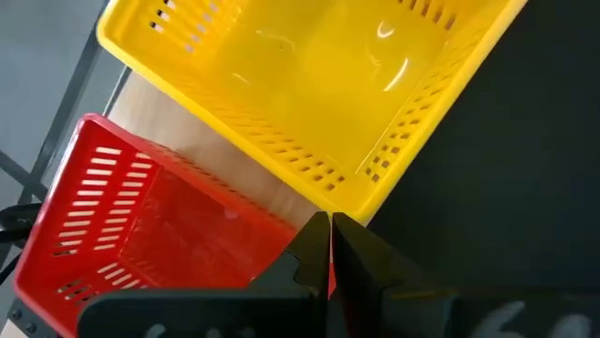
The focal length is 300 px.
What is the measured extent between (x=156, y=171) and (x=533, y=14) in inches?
11.91

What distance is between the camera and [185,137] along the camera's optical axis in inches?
9.14

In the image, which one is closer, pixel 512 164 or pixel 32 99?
pixel 512 164

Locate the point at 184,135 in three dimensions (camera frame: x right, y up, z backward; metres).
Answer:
(-0.091, 0.028, -0.232)

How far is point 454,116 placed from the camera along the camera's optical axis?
215 millimetres

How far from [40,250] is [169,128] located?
119 mm

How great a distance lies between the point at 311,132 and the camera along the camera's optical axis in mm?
220

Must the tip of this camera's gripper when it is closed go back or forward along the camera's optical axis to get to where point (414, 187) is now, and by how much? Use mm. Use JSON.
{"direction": "forward", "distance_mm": 113}

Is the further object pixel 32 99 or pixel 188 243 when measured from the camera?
pixel 32 99

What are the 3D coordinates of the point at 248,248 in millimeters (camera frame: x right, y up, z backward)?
(-43, -61, -244)

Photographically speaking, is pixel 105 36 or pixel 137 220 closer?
pixel 105 36

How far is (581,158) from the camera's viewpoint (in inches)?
7.76

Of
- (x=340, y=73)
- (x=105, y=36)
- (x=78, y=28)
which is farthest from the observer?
(x=78, y=28)

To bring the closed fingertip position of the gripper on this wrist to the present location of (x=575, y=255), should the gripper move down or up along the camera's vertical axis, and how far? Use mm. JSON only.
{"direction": "down", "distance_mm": 36}

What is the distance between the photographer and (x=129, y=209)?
254 millimetres

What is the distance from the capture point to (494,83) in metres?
0.209

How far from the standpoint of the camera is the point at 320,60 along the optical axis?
0.727 ft

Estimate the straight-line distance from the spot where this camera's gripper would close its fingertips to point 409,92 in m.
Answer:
0.138

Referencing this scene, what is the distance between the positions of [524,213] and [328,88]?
161mm

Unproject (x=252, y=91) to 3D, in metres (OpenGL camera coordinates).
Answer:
(-0.038, 0.062, -0.232)

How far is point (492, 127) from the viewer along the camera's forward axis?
21.0 cm

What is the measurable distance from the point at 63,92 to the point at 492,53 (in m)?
1.501

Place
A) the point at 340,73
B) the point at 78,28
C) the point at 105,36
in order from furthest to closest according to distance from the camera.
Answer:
the point at 78,28, the point at 340,73, the point at 105,36

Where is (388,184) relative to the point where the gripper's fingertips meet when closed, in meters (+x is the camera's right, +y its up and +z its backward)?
(0.027, 0.014, -0.021)

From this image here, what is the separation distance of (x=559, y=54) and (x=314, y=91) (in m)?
0.164

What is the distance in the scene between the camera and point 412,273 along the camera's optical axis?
0.063 metres

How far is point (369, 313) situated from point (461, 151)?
0.186 meters
